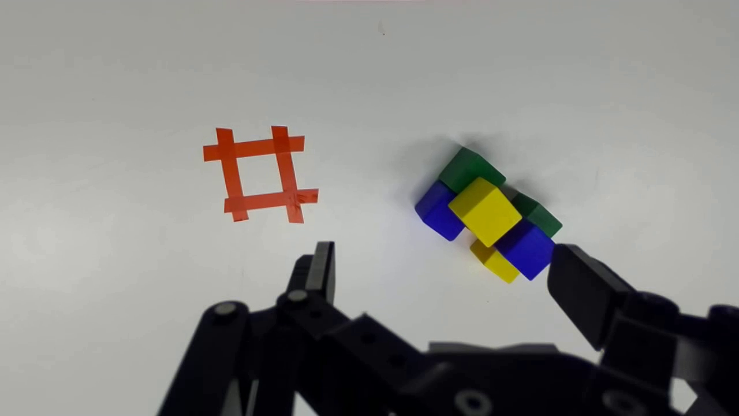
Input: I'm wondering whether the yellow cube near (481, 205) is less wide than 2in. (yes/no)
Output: No.
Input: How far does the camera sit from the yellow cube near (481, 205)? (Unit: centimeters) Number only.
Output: 41.4
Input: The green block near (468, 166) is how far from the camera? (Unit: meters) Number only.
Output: 0.453
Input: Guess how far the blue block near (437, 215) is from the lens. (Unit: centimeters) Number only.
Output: 46.6
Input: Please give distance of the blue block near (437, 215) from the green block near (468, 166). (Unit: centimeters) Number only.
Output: 6.7
